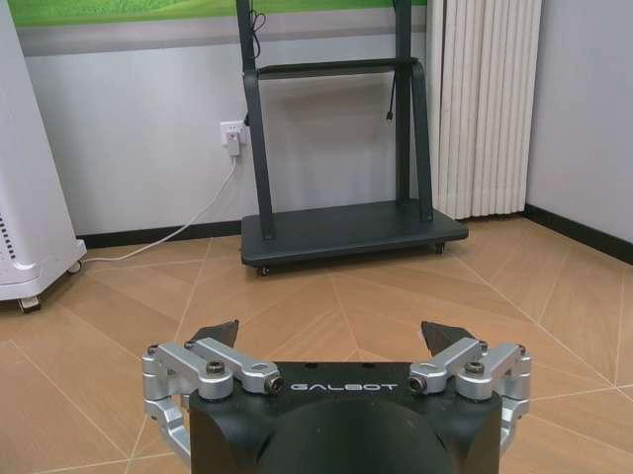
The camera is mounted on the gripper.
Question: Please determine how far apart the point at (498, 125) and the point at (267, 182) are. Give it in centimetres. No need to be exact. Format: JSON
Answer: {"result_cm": 86}

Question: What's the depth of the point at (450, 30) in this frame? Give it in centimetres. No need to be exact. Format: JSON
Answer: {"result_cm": 126}

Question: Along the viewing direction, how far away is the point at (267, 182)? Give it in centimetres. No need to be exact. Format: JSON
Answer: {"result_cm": 119}

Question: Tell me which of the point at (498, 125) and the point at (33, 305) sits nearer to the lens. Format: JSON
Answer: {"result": "point at (33, 305)"}

